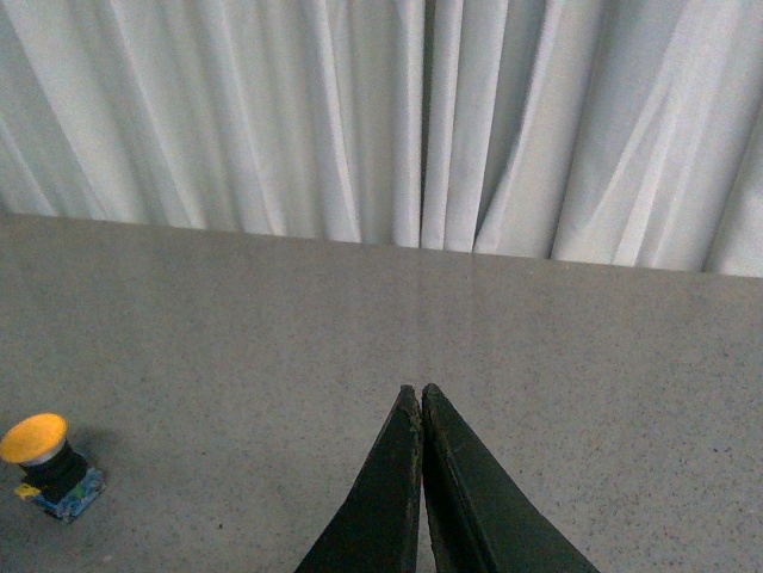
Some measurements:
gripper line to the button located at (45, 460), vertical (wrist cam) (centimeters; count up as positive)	-17.6
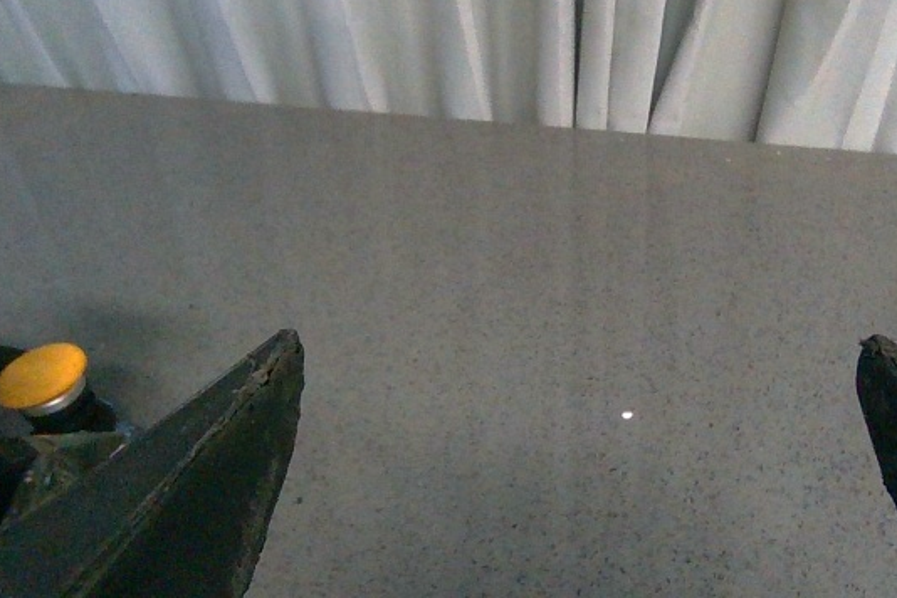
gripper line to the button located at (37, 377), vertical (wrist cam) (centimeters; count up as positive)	-15.9
